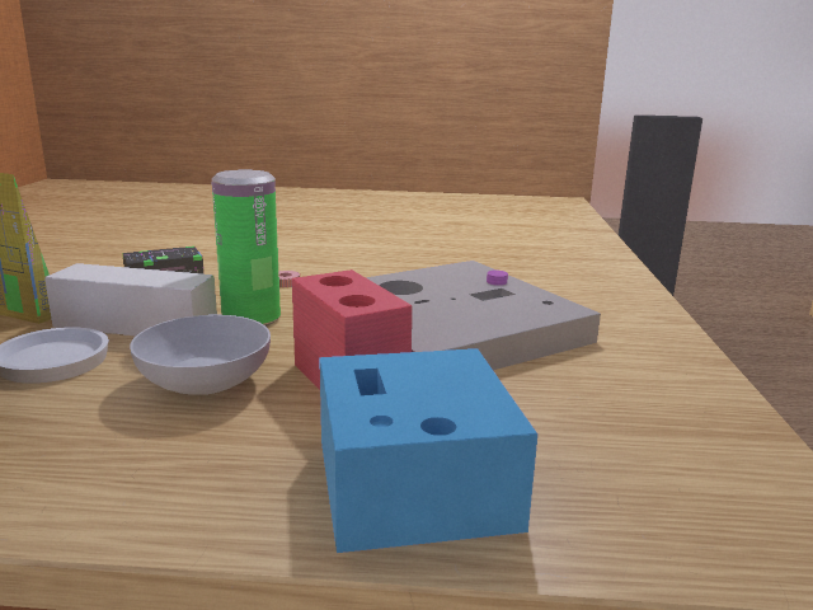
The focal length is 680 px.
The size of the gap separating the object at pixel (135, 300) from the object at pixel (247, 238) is 0.4 cm.
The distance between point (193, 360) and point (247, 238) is 11.5 cm.
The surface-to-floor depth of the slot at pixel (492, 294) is 0.8 cm.
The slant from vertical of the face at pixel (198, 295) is 0°.
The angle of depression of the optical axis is 20°.
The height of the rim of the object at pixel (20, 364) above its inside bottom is 0.9 cm.
